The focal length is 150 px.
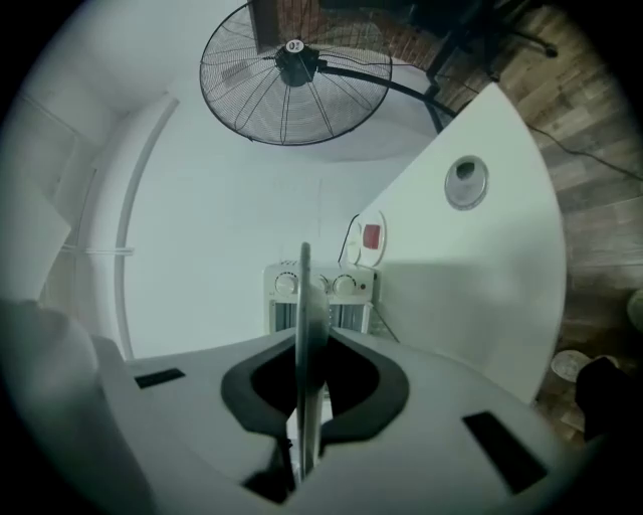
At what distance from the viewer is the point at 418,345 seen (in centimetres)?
19.6

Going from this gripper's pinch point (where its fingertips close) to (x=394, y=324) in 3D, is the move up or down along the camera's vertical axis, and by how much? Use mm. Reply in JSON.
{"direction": "down", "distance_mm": 84}

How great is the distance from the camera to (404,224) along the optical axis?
26.5cm

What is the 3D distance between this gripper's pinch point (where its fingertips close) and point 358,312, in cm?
30.4

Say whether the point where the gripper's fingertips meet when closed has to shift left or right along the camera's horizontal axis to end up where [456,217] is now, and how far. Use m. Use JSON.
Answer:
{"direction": "right", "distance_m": 0.173}

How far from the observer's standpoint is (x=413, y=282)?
0.764ft

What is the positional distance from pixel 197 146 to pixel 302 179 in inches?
27.02

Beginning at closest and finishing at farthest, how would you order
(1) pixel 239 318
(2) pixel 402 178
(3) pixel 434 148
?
(3) pixel 434 148, (2) pixel 402 178, (1) pixel 239 318

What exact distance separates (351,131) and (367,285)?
0.570 metres

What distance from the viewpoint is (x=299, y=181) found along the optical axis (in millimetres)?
635

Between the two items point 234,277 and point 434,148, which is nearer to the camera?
point 434,148

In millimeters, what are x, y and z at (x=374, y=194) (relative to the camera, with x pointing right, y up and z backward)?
(240, 285, -658)

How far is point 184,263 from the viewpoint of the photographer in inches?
22.33

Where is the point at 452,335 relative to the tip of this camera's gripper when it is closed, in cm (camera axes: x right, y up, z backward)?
(16.7, -4.5, -3.4)

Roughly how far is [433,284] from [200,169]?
3.340 ft

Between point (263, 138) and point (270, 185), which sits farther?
point (270, 185)

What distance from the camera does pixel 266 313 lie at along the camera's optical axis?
31.3 centimetres

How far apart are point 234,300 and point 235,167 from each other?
61.8 centimetres

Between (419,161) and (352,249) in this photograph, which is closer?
(419,161)

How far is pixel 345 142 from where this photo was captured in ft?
2.176

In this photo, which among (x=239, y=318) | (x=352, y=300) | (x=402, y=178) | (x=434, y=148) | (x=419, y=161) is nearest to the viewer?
(x=434, y=148)

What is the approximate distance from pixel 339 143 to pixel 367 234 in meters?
0.577

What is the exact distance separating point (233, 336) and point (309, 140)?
2.851 ft

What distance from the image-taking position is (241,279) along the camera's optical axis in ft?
1.932

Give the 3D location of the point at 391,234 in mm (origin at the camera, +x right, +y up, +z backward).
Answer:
(150, 46, -312)

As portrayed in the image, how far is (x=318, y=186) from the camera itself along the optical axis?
640 mm

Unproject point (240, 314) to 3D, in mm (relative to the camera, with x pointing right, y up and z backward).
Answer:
(-347, -247, -577)
